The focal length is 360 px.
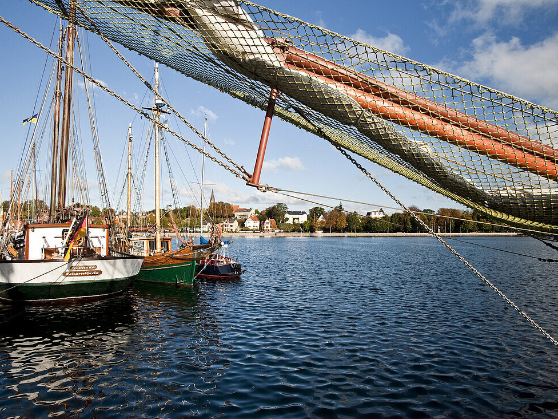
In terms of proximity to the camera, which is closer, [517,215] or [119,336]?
[517,215]

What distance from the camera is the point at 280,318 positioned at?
47.4 feet

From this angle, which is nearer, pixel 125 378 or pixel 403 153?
pixel 403 153

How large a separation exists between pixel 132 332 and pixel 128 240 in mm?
15676

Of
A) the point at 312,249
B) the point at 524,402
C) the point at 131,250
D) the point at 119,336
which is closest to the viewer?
the point at 524,402

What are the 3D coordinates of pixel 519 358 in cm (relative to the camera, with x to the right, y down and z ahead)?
(666, 410, 992)

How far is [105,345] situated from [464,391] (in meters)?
9.78

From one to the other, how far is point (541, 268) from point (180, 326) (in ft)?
114

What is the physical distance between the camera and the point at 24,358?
9.63 m

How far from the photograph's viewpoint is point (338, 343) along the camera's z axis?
11.2 metres

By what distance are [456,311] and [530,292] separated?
852 cm

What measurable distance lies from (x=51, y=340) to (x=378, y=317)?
11663 mm

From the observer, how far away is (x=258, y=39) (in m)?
3.97

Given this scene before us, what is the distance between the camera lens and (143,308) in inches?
643

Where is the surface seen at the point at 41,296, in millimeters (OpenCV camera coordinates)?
(-10522, 3863, 15962)

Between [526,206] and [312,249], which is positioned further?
[312,249]

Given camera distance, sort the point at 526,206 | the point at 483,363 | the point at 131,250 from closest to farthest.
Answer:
the point at 526,206 → the point at 483,363 → the point at 131,250

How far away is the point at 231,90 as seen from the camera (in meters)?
6.28

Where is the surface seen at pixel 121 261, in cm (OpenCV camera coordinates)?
(-764, 251, 1748)

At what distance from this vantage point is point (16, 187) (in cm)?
2066

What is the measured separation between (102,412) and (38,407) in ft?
4.39

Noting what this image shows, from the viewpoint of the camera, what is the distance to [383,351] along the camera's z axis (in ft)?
34.4

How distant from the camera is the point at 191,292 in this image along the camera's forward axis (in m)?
20.7
